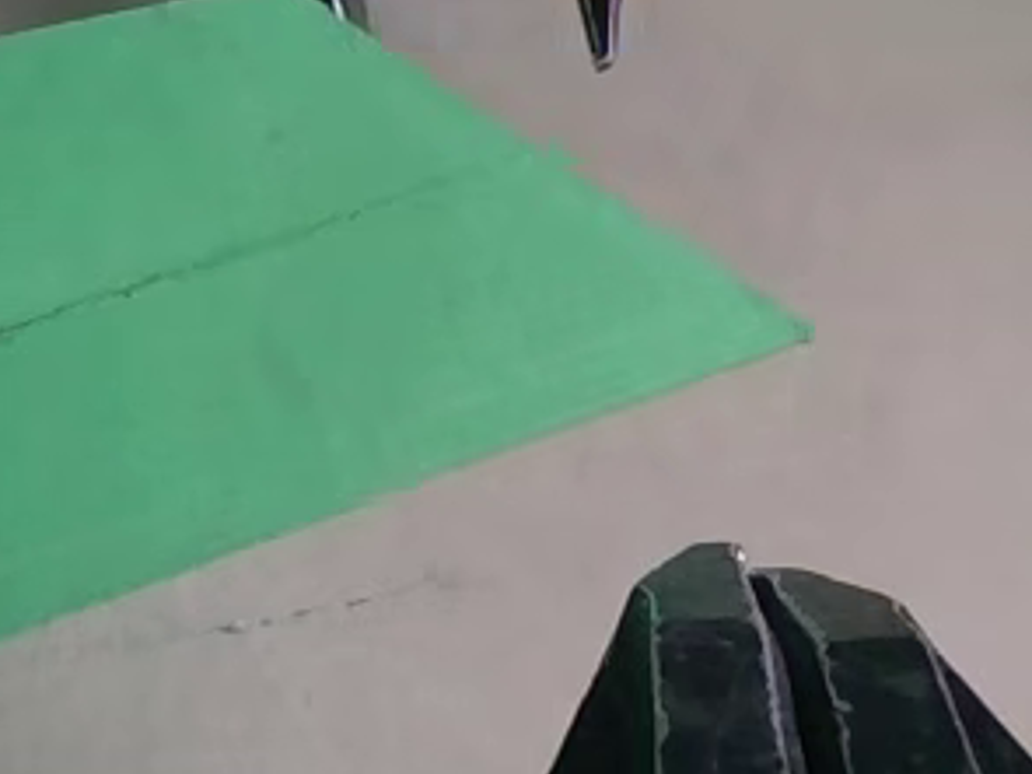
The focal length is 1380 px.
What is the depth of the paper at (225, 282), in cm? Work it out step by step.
True size ≈ 7.3 cm
Edge pixels: (127, 15), (313, 521)
Size in pixels = √((313 − 127)² + (521 − 15)²) = 539 px
Distance = focal length × true size ÷ size in pixels = 1380 × 7.3 ÷ 539 = 18.7 cm
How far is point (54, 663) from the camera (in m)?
0.169
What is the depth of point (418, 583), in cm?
18.5
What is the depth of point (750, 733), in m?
0.069
